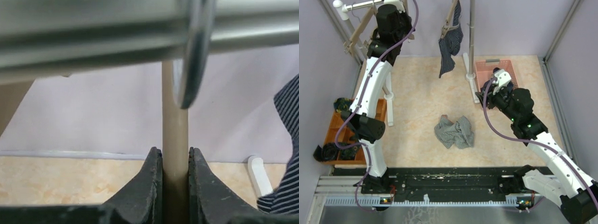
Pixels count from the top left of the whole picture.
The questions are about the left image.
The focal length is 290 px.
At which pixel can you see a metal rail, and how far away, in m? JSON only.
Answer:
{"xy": [89, 17], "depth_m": 0.083}

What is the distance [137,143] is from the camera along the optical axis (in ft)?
1.919

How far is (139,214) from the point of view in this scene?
7.1cm

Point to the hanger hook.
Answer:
(194, 23)

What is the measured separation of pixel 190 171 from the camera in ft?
0.380

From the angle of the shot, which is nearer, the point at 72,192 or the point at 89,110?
the point at 89,110

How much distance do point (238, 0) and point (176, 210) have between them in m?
0.081

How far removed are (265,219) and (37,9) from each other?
0.077m

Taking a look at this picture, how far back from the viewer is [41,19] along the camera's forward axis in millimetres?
83

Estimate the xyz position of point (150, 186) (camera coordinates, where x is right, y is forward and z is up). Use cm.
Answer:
(0.1, 9.4, -2.4)

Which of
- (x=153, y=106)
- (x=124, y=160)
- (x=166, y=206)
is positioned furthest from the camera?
(x=124, y=160)

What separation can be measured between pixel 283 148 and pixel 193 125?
0.214 meters

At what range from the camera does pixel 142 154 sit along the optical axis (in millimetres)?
616

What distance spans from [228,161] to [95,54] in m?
0.584

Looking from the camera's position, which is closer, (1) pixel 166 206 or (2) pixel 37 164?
(1) pixel 166 206

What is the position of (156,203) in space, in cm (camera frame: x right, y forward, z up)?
(0.2, 8.9, -2.8)

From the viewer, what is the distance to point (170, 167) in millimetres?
118

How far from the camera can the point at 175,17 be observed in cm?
8.3

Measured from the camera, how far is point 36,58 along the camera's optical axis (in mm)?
88
